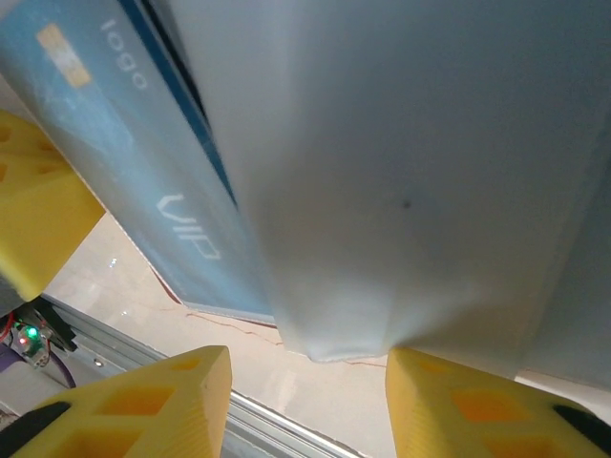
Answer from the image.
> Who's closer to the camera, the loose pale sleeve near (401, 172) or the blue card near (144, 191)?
That's the loose pale sleeve.
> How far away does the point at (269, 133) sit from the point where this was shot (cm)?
That's 6.4 cm.
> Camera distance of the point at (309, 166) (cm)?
About 6.6 cm.
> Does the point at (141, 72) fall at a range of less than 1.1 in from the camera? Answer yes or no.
no
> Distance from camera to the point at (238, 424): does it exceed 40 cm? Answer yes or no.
no
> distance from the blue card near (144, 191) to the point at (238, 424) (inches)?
It comes to 8.1 in.
